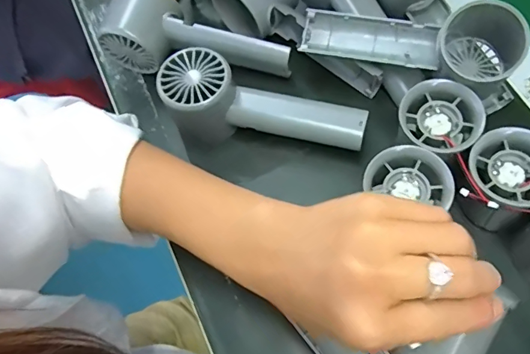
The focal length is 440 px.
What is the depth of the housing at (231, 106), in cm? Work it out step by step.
Edge pixels: (158, 70), (360, 150)
True span ≈ 16.7 cm
Span in the image = √((360 - 158)² + (150 - 70)²) = 217 px
Depth = focal length × true span / span in the image = 440 × 16.7 / 217 = 33.9 cm
